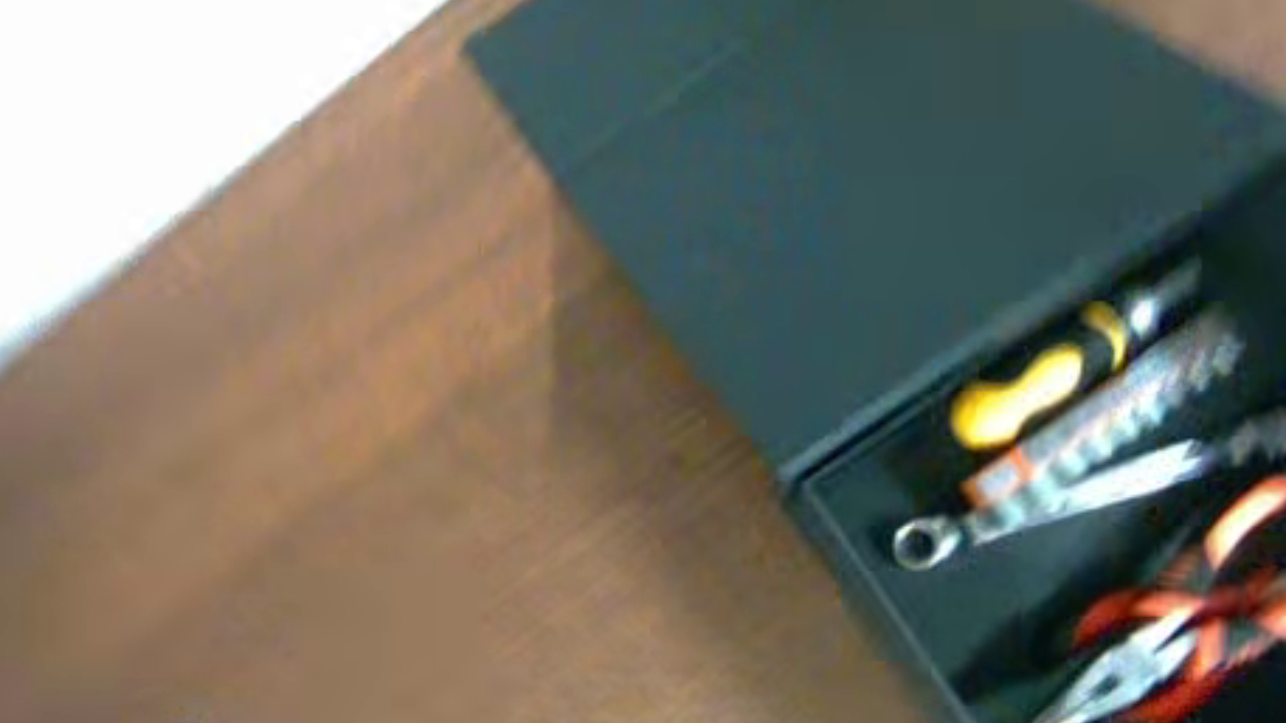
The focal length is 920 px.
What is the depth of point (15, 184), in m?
0.346
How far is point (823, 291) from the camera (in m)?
0.317
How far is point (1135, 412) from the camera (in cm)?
34.3
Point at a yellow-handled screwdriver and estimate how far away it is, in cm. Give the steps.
Location: (1076, 358)
Edge pixels: (954, 436), (1198, 274)
Size in pixels = √((1198 − 954)² + (436 − 274)²) = 293 px
Physical size ≈ 11.7 cm
Distance = focal length × physical size ÷ size in pixels = 920 × 11.7 ÷ 293 = 36.7 cm
